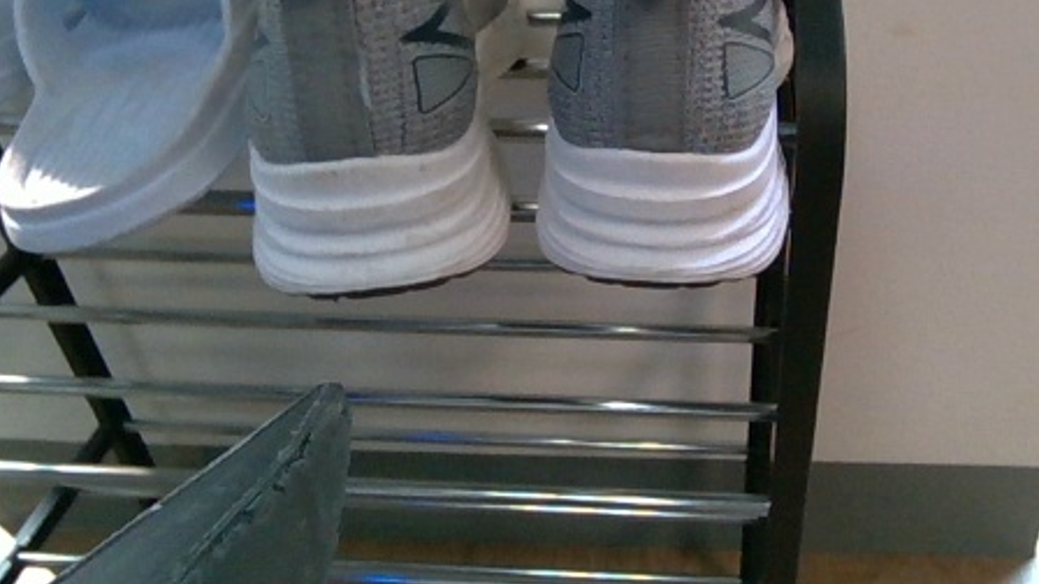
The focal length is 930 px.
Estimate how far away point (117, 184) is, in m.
0.298
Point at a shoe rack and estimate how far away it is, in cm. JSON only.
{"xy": [754, 443], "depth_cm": 60.1}
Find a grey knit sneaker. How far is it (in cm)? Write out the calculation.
Pixel: (376, 181)
Edge pixels: (254, 59), (474, 46)
Apparent size = sqrt((474 - 254)^2 + (59 - 46)^2) = 220 px
Physical size: about 6.4 cm
Distance from the camera = focal length * physical size / apparent size = 930 * 6.4 / 220 = 27.1 cm
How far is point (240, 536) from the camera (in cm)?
7.6
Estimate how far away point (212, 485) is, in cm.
7.9
